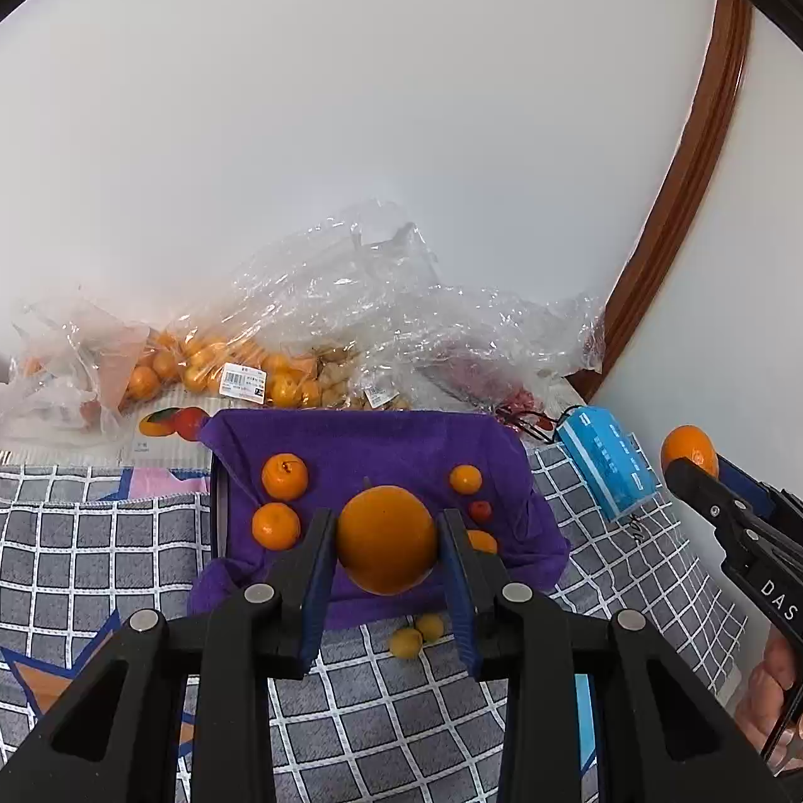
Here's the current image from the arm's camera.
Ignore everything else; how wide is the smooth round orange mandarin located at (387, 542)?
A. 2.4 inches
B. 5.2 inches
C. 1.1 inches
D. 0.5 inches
C.
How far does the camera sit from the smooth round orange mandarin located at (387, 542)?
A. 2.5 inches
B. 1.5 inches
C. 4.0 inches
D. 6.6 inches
C.
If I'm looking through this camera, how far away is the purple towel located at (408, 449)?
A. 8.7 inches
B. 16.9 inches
B.
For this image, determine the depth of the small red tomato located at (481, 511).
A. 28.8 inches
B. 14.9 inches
B.
